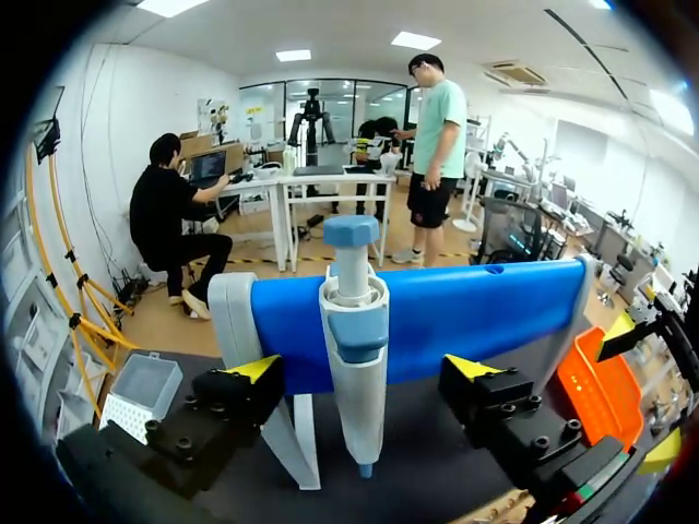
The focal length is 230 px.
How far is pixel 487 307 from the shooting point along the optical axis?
120 millimetres

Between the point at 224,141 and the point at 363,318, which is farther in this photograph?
the point at 224,141

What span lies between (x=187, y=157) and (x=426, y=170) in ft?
9.128

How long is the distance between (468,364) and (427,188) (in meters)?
1.310

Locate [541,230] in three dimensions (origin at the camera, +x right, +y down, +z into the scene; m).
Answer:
(1.019, -0.239, 1.003)

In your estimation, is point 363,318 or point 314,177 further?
point 314,177

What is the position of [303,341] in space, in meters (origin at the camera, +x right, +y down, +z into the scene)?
(-0.027, 0.032, 0.105)

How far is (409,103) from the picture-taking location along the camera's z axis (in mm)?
4244

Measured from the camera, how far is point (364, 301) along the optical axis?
0.263 ft

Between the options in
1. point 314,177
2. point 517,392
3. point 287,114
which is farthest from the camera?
point 287,114

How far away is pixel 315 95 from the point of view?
7.123 feet

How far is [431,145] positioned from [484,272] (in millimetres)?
1370

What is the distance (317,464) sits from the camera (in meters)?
0.217

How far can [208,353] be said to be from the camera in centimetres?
114.3

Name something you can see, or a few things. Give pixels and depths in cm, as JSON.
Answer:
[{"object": "pipette", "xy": [355, 350], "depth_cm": 7.5}]

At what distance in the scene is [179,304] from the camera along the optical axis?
4.681 ft

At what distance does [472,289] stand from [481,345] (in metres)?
0.045

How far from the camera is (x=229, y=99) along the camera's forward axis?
3.250m
